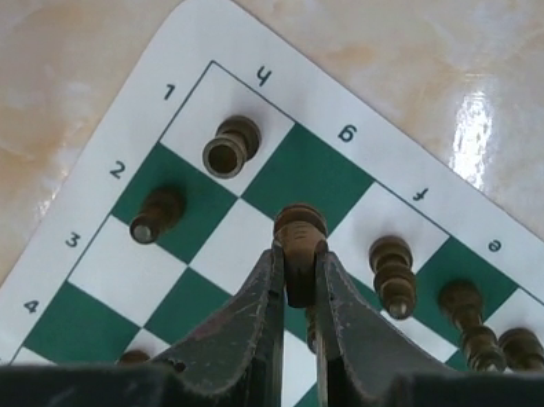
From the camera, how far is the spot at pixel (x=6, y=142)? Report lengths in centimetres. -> 21.5 centimetres
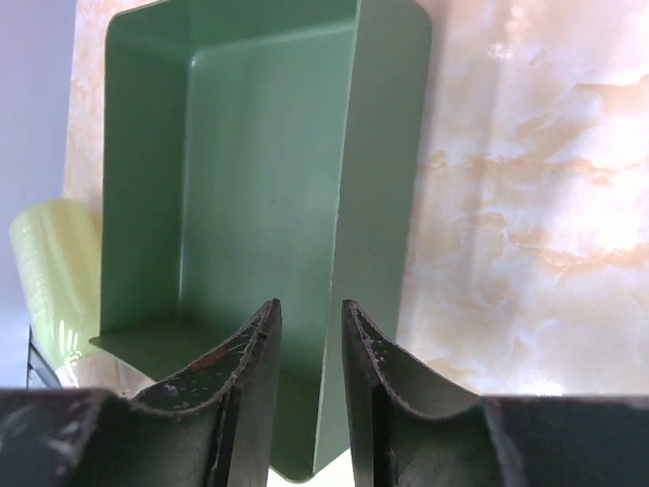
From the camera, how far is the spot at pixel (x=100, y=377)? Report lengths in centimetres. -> 38.5 centimetres
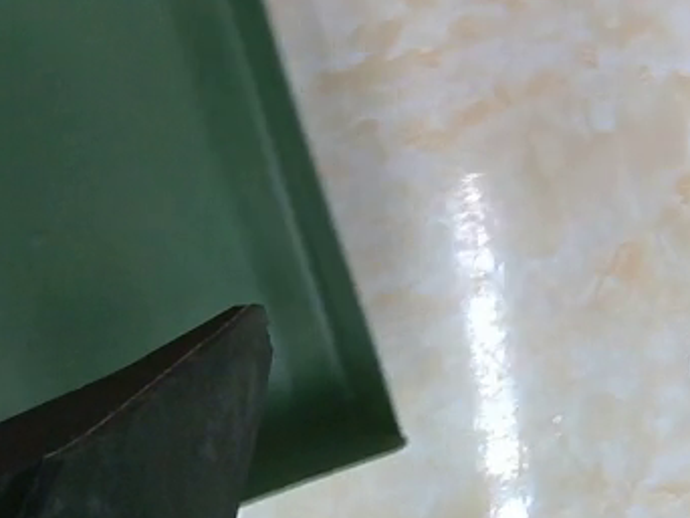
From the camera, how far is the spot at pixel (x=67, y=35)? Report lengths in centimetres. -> 29.4 centimetres
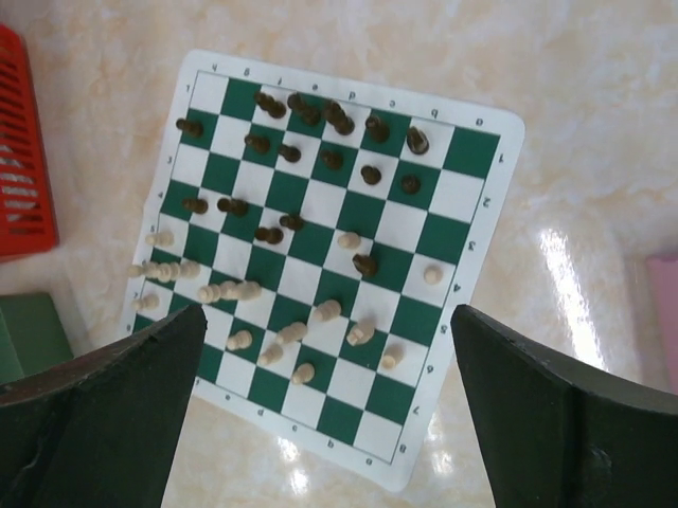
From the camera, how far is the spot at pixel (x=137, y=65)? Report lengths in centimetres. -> 43.6 centimetres
